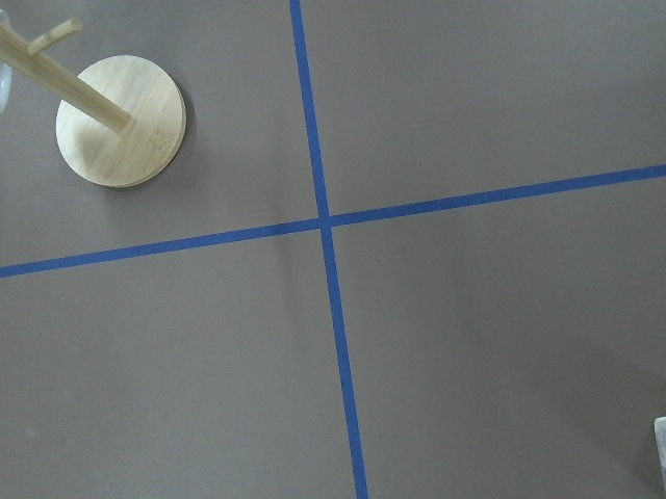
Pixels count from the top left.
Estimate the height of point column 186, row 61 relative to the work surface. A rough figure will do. 0 inches
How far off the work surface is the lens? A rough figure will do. 17 inches
